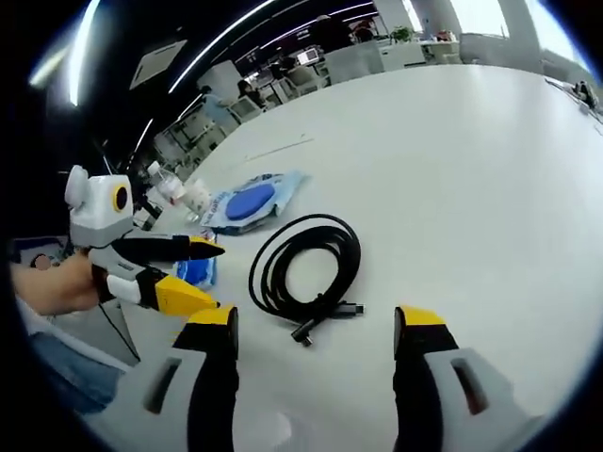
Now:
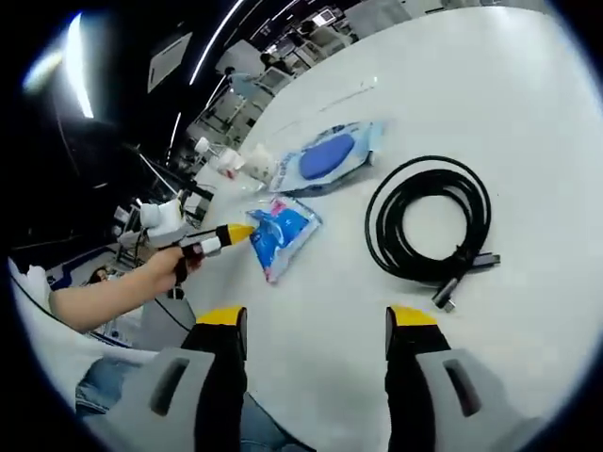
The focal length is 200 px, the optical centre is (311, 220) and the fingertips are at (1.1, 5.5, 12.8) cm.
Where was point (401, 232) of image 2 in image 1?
[284, 277]
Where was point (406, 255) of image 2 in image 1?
[281, 296]
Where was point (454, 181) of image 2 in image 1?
[336, 237]
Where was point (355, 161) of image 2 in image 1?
[265, 211]
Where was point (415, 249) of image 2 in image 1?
[290, 292]
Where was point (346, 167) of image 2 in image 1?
[258, 215]
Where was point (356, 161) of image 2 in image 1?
[265, 211]
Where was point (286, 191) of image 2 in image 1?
[212, 227]
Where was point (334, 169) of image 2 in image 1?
[252, 215]
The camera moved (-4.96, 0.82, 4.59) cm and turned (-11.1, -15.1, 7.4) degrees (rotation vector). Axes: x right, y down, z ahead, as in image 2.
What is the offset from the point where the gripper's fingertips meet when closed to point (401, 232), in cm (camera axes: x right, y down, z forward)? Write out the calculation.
Match in image 1: (284, 277)
Lens distortion: too large to triangulate
Depth ≈ 16.0 cm
Right of the camera ≈ 7.8 cm
Down from the camera ≈ 1.0 cm
Offset = (right, down, depth) − fingertips = (7.8, 1.0, 16.0) − (1.1, 5.5, 12.8) = (6.7, -4.5, 3.2) cm
Would the fingertips close on that exact spot? no
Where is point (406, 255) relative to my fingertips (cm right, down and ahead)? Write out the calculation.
Match in image 1: (281, 296)
Lens distortion: too large to triangulate
Depth ≈ 14.1 cm
Right of the camera ≈ 7.4 cm
Down from the camera ≈ 2.7 cm
Offset = (right, down, depth) − fingertips = (7.4, 2.7, 14.1) − (1.1, 5.5, 12.8) = (6.3, -2.8, 1.3) cm
Would the fingertips close on that exact spot? no
